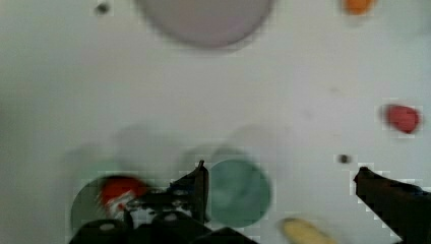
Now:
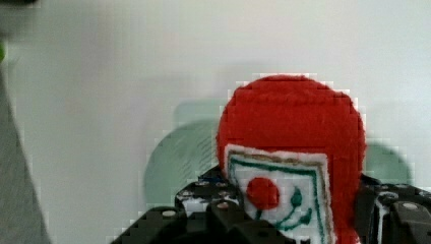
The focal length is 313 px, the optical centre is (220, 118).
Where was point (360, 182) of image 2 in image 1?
on the gripper
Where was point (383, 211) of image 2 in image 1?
on the gripper
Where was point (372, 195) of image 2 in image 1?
on the gripper
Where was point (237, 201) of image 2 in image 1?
on the gripper
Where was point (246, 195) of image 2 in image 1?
moved
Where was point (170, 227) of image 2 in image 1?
on the gripper
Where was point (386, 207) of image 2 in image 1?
on the gripper
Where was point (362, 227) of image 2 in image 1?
on the gripper
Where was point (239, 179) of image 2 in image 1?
moved
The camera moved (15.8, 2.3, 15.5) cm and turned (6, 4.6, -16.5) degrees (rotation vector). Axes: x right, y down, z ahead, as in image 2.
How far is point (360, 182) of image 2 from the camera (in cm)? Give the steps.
Same point in image 1: it moves with the camera, so can't triangulate
Estimated depth ≈ 13.8 cm
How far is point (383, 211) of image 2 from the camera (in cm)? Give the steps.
Same point in image 1: it moves with the camera, so can't triangulate
Estimated depth ≈ 11.6 cm
